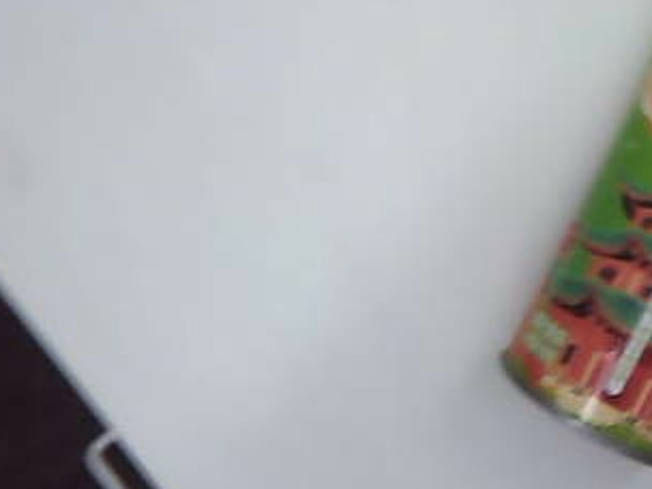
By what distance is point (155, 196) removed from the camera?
0.406m

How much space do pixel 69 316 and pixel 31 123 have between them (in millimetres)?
83

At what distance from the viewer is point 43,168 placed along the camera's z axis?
422mm

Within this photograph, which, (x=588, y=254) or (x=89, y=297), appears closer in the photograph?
(x=588, y=254)

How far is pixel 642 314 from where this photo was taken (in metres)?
0.281

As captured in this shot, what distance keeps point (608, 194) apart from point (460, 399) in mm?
115

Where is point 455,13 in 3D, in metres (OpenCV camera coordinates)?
(0.049, -0.087, 0.358)

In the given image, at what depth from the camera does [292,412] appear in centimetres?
39.4

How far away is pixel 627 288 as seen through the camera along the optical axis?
0.926 ft

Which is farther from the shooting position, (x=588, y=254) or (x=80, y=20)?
(x=80, y=20)

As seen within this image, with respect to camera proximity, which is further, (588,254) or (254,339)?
(254,339)

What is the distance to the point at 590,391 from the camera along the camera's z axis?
0.288m

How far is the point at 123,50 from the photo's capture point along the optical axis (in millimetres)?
405

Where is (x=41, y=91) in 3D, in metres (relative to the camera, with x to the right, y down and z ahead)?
(-0.120, -0.065, 0.419)

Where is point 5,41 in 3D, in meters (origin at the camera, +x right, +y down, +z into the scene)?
(-0.136, -0.087, 0.423)

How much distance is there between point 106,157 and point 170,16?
0.213 feet

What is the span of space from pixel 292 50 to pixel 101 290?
129 millimetres

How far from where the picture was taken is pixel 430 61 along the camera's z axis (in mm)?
363

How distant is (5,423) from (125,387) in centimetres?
91.3

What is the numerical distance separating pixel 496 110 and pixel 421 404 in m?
0.115

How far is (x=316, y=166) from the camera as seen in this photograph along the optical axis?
38.2cm
